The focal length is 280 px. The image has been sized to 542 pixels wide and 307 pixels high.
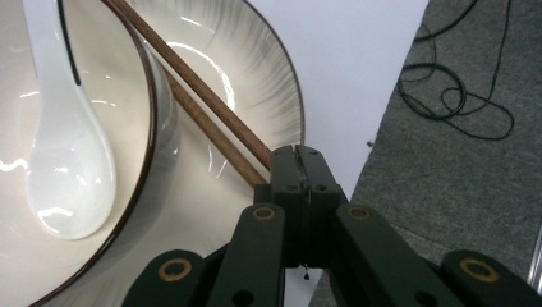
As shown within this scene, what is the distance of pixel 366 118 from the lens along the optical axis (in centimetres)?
16.2

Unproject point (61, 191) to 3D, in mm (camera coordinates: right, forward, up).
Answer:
(-92, 121, -17)

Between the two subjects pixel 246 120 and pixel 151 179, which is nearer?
pixel 151 179

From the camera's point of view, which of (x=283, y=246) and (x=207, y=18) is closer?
(x=283, y=246)

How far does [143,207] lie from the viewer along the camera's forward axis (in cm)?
8.6

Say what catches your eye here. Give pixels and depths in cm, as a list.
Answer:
- chopsticks [205, 96]: 13.7 cm

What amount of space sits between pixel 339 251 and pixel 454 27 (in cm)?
109.9

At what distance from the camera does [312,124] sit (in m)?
0.161

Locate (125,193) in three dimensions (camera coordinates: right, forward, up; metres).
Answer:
(-0.065, 0.124, -0.018)

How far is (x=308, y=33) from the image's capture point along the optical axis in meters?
0.172

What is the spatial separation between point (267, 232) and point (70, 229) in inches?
4.20

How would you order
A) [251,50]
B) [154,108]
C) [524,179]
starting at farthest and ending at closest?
[524,179]
[251,50]
[154,108]

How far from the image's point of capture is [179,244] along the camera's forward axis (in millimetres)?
140

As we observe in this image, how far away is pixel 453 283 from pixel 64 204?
0.473 feet

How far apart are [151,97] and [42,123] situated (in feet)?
0.216

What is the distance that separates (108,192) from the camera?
0.390 feet

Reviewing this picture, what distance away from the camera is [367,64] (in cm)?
16.8

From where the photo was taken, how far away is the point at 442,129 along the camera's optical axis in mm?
836
